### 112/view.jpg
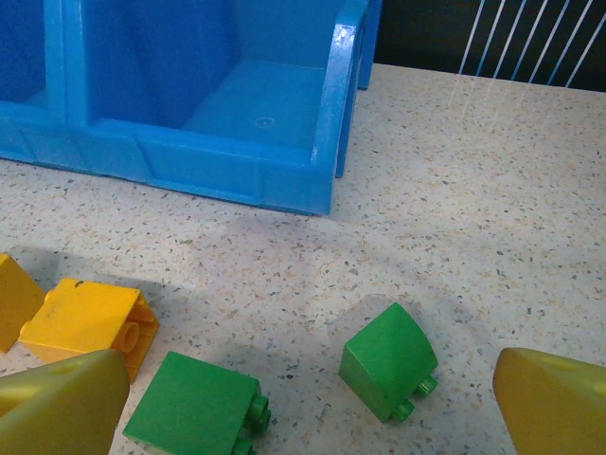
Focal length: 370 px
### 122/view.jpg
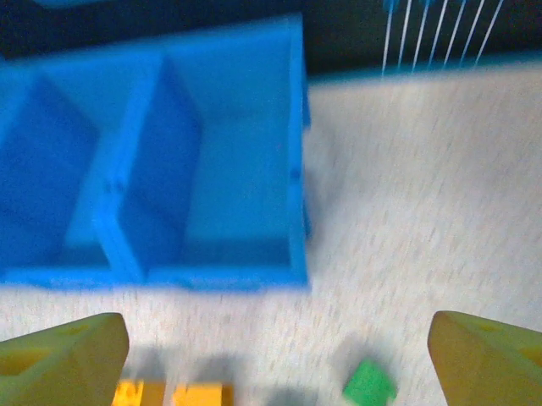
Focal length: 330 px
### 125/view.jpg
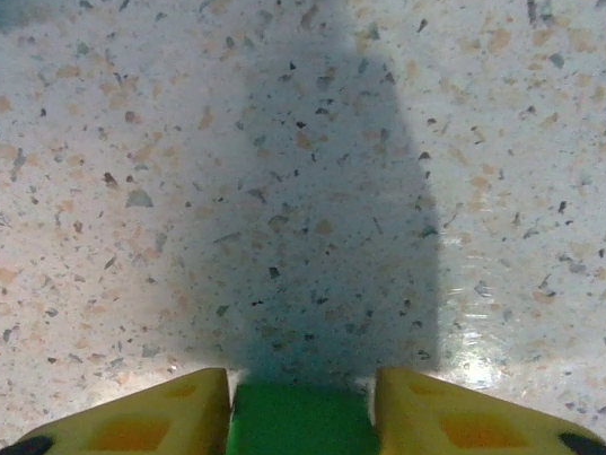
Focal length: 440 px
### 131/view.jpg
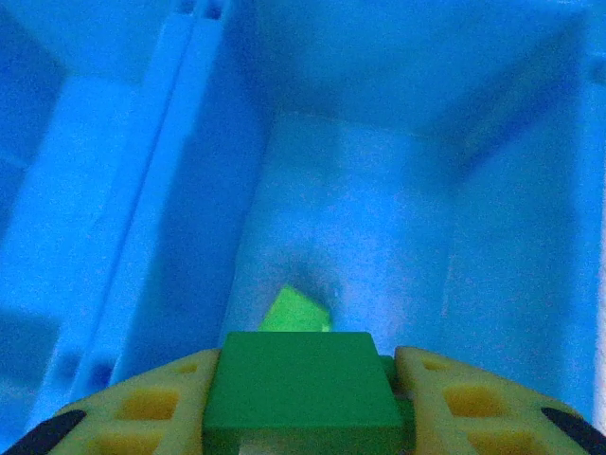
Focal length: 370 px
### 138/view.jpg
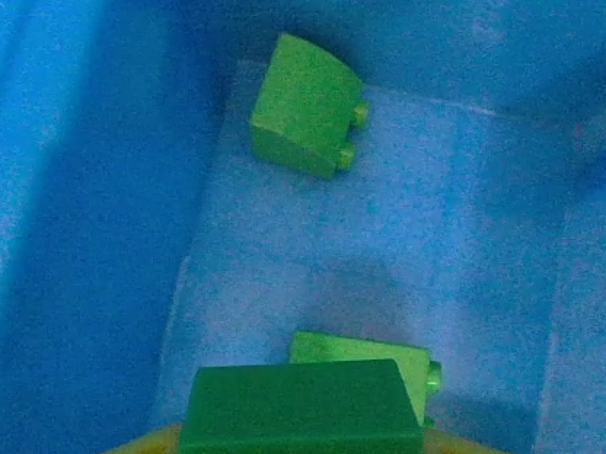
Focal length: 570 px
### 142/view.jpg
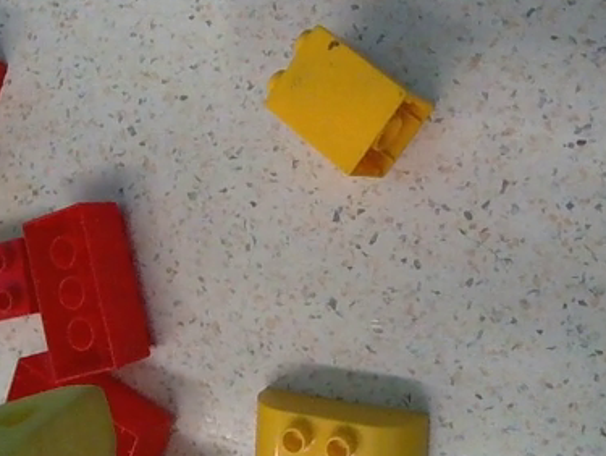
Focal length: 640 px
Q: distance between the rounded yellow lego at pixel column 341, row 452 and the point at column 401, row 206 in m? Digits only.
0.083
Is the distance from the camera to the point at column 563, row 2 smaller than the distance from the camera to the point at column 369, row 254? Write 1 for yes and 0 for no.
1
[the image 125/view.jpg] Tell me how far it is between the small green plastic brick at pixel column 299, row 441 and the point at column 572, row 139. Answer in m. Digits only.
0.078
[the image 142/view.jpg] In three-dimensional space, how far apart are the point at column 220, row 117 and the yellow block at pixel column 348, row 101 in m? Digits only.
0.074
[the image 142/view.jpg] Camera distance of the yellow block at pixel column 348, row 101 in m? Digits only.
0.191
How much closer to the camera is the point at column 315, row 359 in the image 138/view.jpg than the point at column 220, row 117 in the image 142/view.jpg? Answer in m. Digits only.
0.089
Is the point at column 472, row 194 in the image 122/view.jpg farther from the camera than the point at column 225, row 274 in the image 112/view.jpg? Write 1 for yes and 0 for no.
1
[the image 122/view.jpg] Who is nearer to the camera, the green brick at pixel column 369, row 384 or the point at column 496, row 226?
green brick at pixel column 369, row 384
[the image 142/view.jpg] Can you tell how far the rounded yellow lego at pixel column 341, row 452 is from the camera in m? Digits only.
0.211
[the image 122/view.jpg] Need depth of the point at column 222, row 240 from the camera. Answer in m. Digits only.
0.346
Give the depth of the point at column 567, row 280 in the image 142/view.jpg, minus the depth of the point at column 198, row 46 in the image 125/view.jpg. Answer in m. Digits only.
0.111
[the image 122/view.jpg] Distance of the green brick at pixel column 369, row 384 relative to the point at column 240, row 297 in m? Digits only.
0.135
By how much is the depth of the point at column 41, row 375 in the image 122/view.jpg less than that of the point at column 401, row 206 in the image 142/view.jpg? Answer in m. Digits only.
0.157
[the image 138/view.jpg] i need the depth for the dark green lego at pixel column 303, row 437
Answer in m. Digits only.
0.073
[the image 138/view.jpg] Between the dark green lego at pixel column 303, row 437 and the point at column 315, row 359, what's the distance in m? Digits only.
0.088
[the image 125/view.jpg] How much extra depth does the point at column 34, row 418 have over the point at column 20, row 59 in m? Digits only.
0.022
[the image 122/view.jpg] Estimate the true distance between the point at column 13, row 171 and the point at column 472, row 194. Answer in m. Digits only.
0.457
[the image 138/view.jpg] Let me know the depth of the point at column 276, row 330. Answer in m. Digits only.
0.188
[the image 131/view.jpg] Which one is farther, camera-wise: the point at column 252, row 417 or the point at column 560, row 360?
point at column 560, row 360
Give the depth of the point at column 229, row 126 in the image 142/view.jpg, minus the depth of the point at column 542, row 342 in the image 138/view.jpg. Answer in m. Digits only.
0.059
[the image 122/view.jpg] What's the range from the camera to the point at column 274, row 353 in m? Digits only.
0.291
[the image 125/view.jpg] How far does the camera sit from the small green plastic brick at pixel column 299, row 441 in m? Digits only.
0.084
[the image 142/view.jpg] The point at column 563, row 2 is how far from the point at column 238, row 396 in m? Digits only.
0.184
